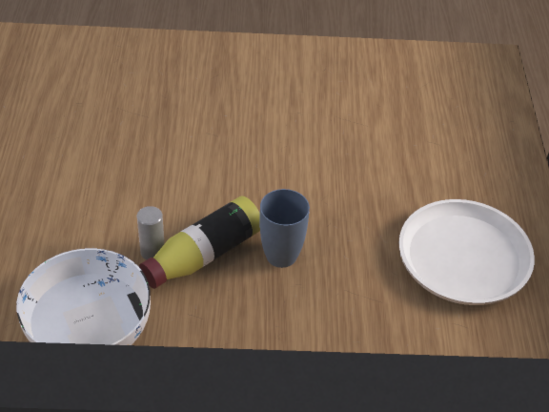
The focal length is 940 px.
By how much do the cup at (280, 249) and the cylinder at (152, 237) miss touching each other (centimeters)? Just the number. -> 10
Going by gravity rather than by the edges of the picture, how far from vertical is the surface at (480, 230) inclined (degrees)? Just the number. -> 90
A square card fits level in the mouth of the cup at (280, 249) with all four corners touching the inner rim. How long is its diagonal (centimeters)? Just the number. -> 5
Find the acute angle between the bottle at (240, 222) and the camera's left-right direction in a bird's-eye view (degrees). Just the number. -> 41
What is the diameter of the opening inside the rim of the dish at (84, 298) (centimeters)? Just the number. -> 13
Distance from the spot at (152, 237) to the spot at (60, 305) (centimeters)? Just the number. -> 12
